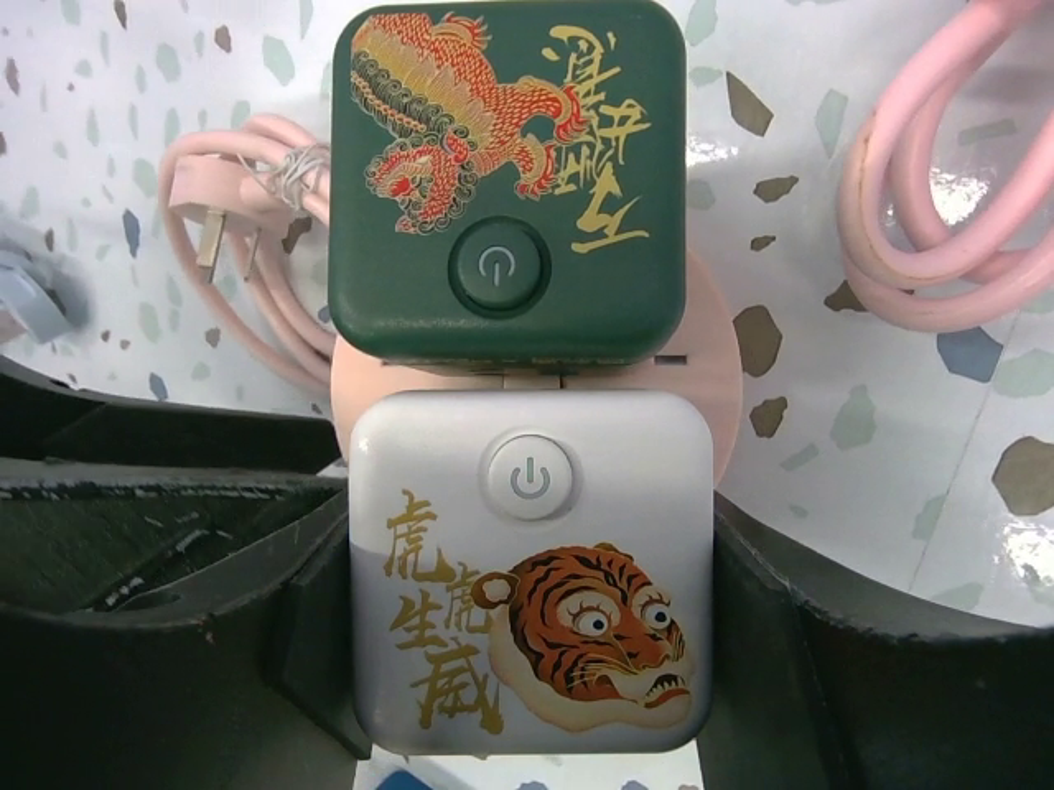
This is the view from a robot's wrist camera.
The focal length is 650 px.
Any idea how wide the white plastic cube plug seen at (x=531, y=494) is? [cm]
5.5
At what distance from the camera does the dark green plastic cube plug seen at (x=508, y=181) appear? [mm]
97
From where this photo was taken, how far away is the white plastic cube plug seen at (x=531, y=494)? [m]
0.096
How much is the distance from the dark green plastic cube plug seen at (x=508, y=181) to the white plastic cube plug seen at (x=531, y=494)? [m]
0.047
